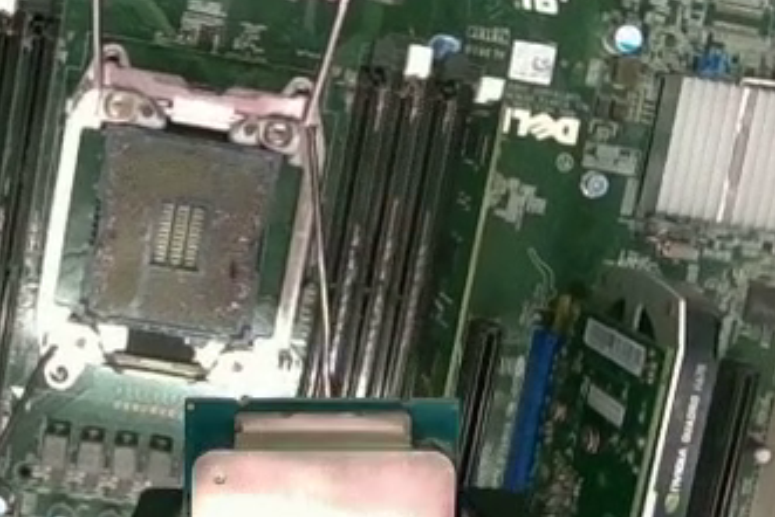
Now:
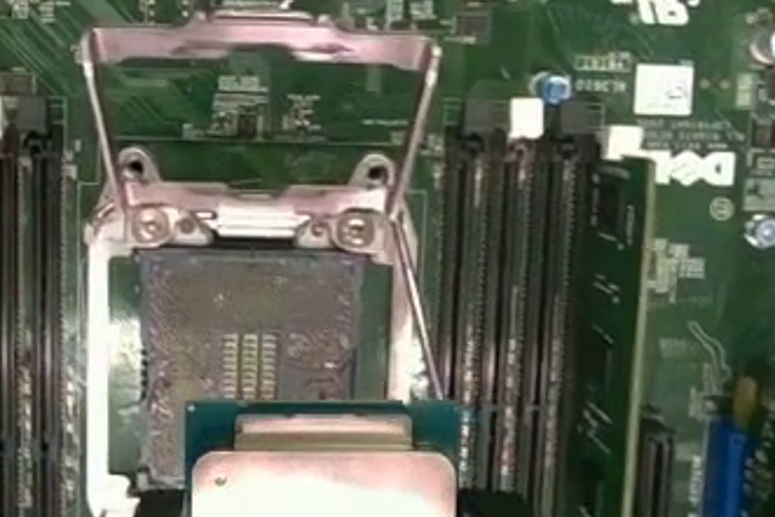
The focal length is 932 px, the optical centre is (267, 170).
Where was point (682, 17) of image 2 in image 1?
[553, 8]
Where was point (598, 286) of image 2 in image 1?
[458, 201]
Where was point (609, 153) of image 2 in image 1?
[479, 97]
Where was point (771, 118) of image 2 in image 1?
[611, 97]
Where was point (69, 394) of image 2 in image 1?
[32, 233]
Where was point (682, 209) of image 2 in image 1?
[534, 158]
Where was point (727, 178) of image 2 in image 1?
[571, 139]
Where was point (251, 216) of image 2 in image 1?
[199, 109]
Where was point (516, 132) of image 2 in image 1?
[410, 69]
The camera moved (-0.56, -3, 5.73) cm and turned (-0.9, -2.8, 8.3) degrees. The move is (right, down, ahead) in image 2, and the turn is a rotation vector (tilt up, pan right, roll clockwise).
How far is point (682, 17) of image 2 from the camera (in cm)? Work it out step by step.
Same point in image 1: (553, 8)
Lens distortion: small
Without the rotation = (553, 8) rotated by (0.9, 2.8, -8.3) degrees = (576, -53)
Parallax in x = 576 - 682 = -106 px
Pixels from centre = 576 - 267 = 309 px
Depth = (focal length * move right - pixels from centre * move ahead) / parallax = (932 * (-0.56) - 309 * 5.73) / (-106) = (-521.92 - 1770.57) / (-106) = -2292.49 / (-106) = 21.6 cm
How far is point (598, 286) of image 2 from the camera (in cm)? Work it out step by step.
Same point in image 1: (458, 201)
Lens distortion: small
Without the rotation = (458, 201) rotated by (0.9, 2.8, -8.3) degrees = (507, 155)
Parallax in y = 155 - 286 = -131 px
Pixels from centre = 155 - 170 = -15 px
Depth = (focal length * move down - pixels from centre * move ahead) / parallax = (932 * (-3) - (-15) * 5.73) / (-131) = (-2796 - (-85.95)) / (-131) = -2710.05 / (-131) = 20.7 cm
